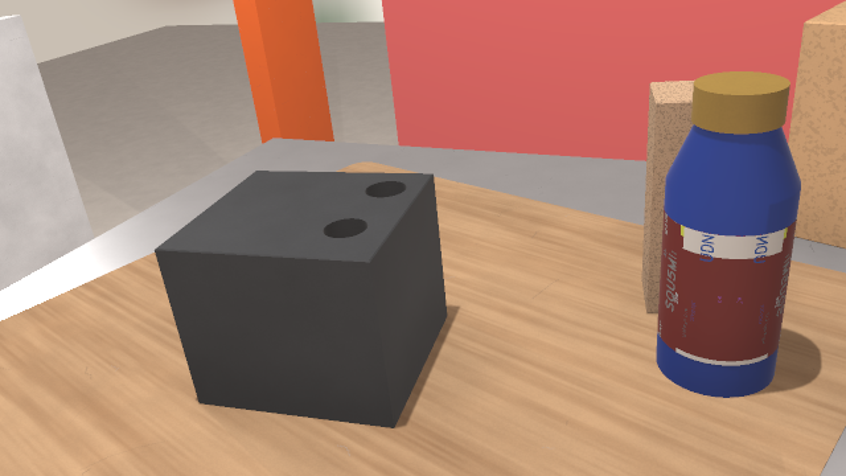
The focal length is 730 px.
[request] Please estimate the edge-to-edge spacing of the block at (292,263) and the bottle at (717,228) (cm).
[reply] 9
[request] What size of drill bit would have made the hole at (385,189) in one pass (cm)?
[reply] 2
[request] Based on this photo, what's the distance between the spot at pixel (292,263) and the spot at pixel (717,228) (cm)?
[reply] 15
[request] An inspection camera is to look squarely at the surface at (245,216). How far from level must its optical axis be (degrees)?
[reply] 90
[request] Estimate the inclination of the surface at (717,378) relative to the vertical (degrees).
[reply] 0
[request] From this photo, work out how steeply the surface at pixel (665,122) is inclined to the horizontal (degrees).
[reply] 90
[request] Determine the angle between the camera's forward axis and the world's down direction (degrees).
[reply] 64
